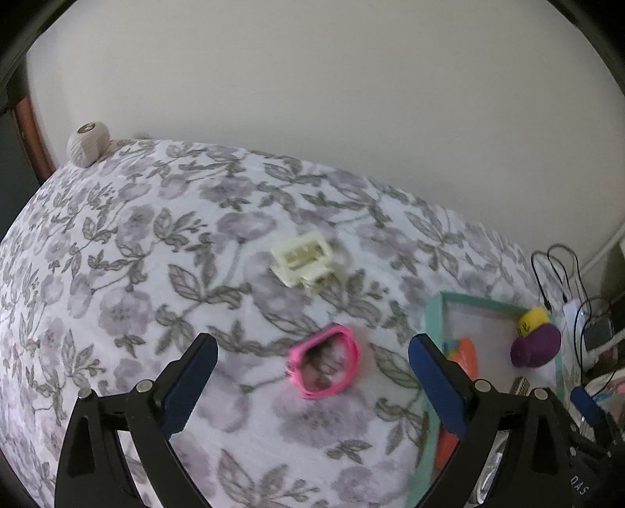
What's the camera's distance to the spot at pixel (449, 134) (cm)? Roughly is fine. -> 26
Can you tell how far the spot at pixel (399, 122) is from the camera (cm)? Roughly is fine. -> 27
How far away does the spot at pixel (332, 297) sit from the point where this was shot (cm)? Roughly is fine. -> 22
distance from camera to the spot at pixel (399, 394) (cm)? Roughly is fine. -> 17
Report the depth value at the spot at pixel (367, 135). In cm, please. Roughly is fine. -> 30
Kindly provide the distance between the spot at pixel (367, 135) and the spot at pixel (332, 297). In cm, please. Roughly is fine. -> 24
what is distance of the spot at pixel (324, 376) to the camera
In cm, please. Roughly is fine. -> 18
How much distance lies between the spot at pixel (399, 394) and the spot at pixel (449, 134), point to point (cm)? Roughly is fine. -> 33
